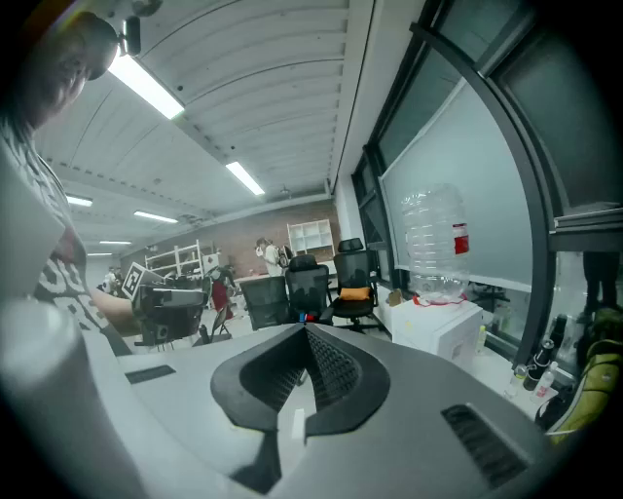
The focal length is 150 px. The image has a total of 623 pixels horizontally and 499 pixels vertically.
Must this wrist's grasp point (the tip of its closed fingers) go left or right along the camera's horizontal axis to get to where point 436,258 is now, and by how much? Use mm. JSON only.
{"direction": "right", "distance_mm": 441}

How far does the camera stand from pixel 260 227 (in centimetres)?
382.4

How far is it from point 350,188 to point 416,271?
8.605 feet

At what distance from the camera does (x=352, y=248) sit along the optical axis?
1.902 m

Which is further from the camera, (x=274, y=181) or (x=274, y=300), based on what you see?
(x=274, y=181)

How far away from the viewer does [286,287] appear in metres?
1.609

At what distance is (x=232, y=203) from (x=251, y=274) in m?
1.969

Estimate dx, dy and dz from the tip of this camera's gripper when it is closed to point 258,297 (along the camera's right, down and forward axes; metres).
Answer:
(-0.542, 0.455, 1.377)

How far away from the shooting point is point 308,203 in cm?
378.7

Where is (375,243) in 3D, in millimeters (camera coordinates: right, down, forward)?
(1092, -116, 2343)

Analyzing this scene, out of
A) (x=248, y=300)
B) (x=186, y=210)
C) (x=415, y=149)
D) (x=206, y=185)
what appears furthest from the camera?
(x=186, y=210)

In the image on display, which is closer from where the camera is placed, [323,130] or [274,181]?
[323,130]

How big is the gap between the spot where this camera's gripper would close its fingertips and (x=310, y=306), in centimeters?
149.4

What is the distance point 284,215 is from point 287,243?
0.729 m

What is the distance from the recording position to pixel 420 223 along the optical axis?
450 millimetres

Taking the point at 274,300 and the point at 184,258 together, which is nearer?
the point at 274,300

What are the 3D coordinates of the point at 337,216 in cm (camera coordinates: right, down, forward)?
(71.3, -86.9, 375.6)

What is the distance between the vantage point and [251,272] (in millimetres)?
3839

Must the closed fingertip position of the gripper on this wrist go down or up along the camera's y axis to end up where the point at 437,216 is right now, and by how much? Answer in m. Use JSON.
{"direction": "up", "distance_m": 0.162}

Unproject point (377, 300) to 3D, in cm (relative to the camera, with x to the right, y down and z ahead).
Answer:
(74.9, 56.4, 151.2)

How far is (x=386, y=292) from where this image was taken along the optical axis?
6.381 feet

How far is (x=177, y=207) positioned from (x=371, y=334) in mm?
4570

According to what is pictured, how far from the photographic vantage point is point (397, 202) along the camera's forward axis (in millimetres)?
1550

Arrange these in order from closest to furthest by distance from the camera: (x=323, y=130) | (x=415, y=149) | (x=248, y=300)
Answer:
(x=415, y=149) → (x=248, y=300) → (x=323, y=130)

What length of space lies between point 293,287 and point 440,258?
55.11 inches

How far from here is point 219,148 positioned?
5.570 ft

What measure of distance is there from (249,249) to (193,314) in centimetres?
388.2
